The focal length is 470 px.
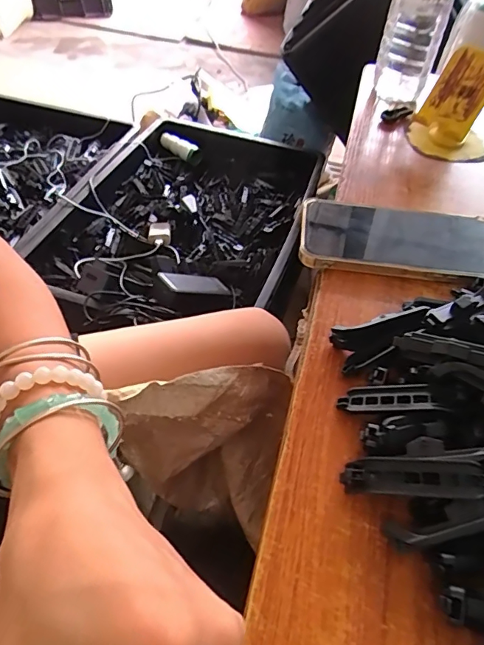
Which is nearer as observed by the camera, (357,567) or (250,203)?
(357,567)

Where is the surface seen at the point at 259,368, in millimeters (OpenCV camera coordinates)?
(13, 34, 356)

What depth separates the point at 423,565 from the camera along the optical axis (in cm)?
24.1

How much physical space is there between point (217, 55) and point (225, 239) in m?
1.702

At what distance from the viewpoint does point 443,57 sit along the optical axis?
610mm

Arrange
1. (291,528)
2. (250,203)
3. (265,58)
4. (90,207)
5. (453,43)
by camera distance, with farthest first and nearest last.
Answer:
1. (265,58)
2. (250,203)
3. (90,207)
4. (453,43)
5. (291,528)

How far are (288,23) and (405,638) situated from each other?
8.629ft

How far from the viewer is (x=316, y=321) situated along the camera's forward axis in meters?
0.344

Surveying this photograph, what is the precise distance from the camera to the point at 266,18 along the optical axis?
243.2 centimetres

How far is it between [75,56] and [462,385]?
233.6 centimetres

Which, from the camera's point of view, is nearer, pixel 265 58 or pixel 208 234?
pixel 208 234

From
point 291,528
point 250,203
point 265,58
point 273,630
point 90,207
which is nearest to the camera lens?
point 273,630

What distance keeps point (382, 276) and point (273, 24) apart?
8.525 ft

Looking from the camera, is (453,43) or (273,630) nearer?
(273,630)

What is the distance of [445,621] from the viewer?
0.228 m

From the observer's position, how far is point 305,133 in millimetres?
1087

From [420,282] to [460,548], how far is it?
20.4 cm

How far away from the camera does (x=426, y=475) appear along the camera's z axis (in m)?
0.244

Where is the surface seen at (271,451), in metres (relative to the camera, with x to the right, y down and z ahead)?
(0.024, 0.103, 0.386)

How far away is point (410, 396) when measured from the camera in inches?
10.99

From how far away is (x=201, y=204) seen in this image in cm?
100.5

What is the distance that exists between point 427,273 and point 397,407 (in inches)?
5.53

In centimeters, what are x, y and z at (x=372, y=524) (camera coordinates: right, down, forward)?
(7.0, 10.7, 25.4)
